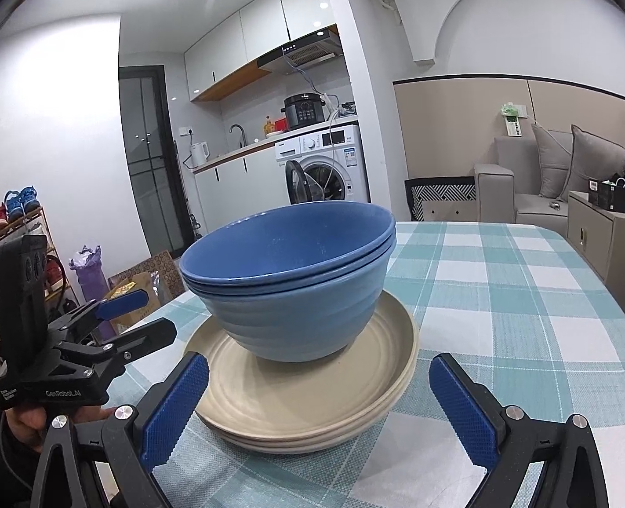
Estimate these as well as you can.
| the spot at <146, 416> distance to camera (cm) | 6 |
| the spot at <165, 75> → the spot at <396, 77> length (cm) | 226 |
| range the spot at <355, 480> to the spot at <187, 165> (cm) | 288 |
| z offset the spot at <187, 165> from the spot at <355, 480> (cm) | 234 |
